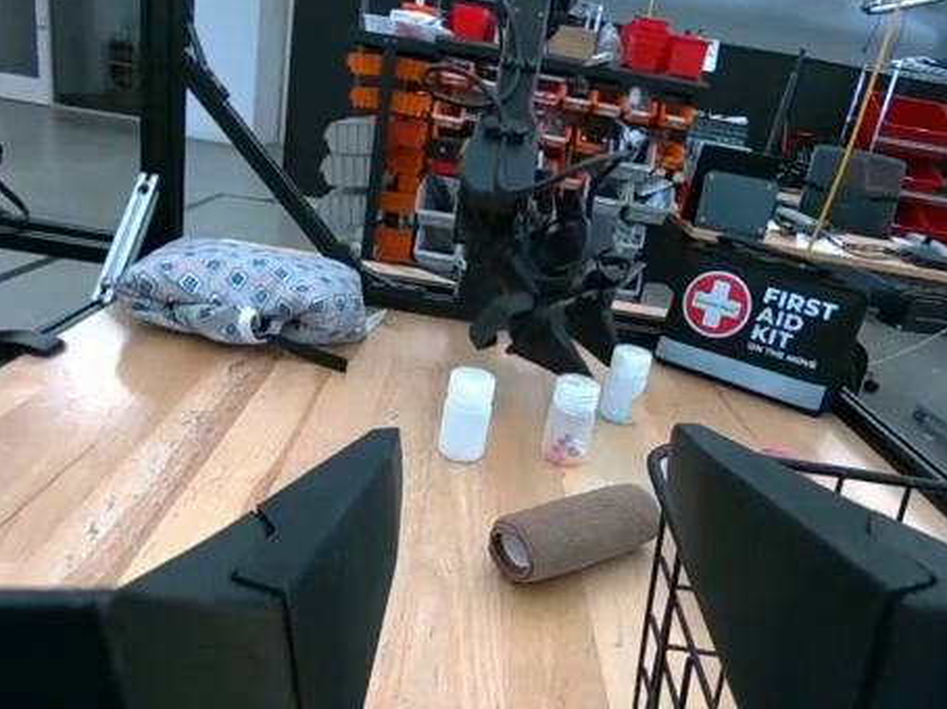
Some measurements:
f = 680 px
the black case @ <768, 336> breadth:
17.2 centimetres
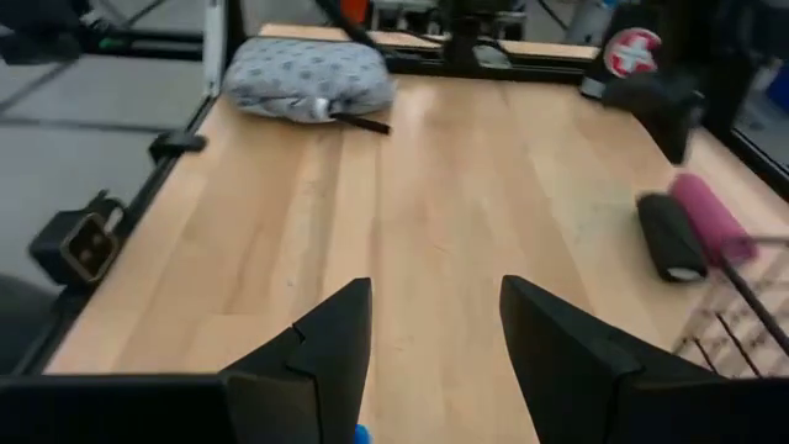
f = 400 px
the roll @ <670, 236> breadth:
4.4 centimetres
